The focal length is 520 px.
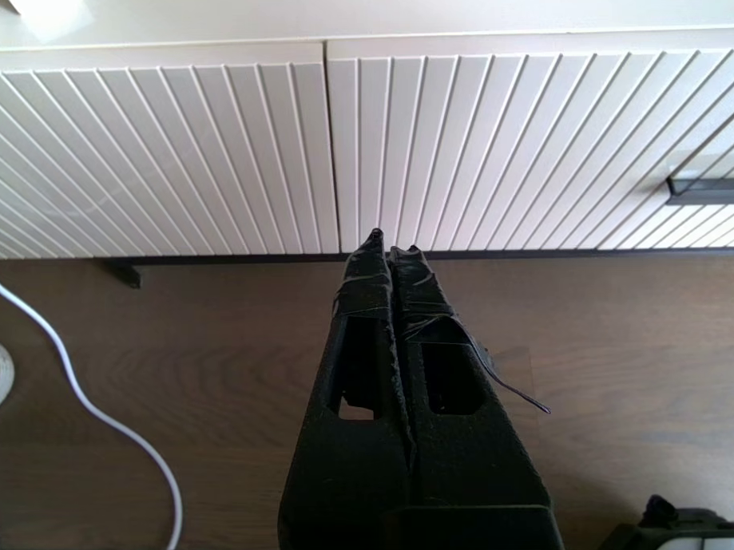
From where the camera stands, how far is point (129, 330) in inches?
30.56

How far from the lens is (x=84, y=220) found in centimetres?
54.9

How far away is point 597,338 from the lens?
0.805 metres

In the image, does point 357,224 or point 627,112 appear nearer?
point 627,112

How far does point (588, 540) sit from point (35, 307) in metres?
0.879

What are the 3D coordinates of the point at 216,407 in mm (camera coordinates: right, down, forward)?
(-221, 195, 745)

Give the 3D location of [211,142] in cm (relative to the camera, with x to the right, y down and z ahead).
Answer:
(-13.0, -11.0, 42.4)

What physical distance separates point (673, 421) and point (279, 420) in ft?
1.871

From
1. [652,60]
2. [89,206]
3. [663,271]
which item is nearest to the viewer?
[652,60]

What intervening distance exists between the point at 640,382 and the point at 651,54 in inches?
22.16

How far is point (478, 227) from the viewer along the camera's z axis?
24.04 inches

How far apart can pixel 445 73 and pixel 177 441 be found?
2.031ft

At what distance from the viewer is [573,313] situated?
817 millimetres

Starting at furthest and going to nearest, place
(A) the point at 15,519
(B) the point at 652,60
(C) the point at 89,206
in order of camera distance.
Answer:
(A) the point at 15,519
(C) the point at 89,206
(B) the point at 652,60

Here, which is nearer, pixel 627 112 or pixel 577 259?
pixel 627 112

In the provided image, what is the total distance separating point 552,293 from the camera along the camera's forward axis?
0.826 metres

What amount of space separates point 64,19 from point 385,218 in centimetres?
34.0

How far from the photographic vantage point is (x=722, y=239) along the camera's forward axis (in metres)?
0.687

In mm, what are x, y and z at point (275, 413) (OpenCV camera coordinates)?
(-134, 202, 747)

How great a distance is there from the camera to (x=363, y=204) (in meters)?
0.541

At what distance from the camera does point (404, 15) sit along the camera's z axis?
35.7 cm

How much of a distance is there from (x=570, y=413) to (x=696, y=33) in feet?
1.794

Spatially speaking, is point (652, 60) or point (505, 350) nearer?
point (652, 60)
